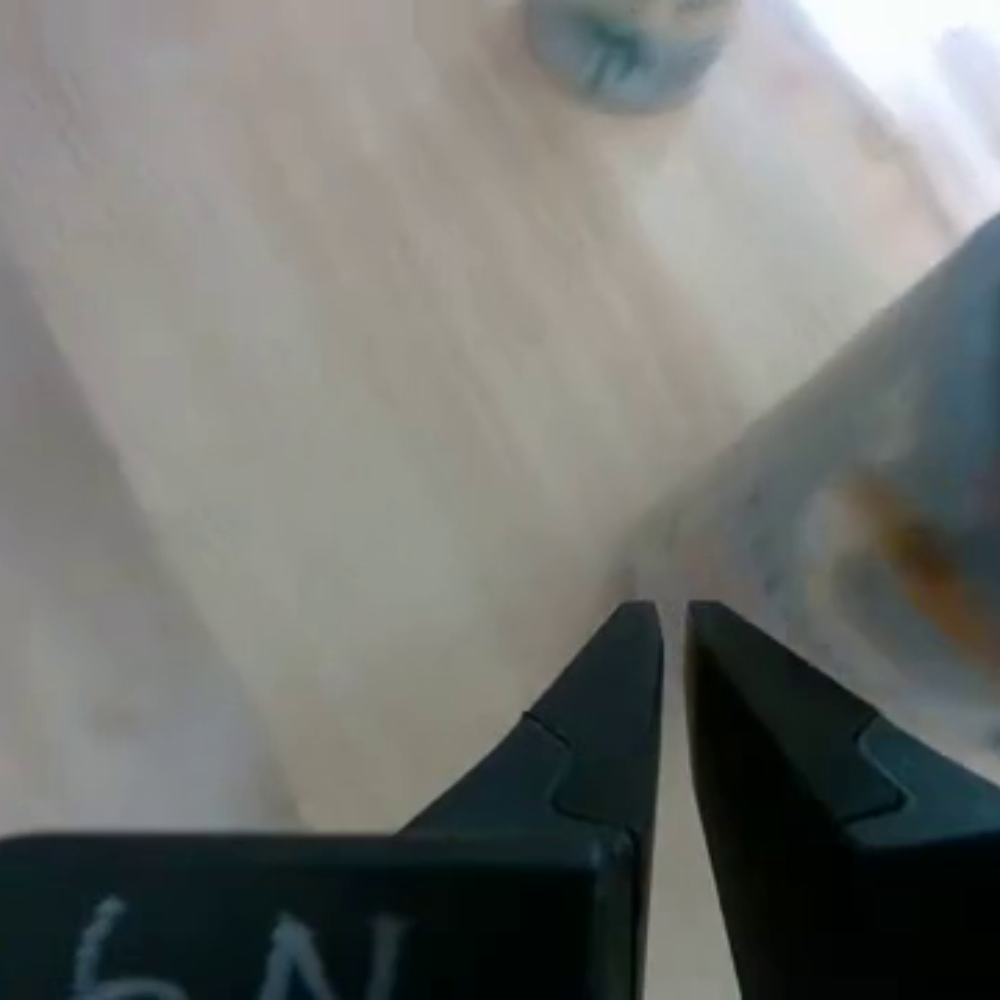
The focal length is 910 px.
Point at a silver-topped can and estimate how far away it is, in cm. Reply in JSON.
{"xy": [629, 51], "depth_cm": 22.7}
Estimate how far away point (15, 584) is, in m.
0.237
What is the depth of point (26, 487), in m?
0.242
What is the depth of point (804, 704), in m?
0.077
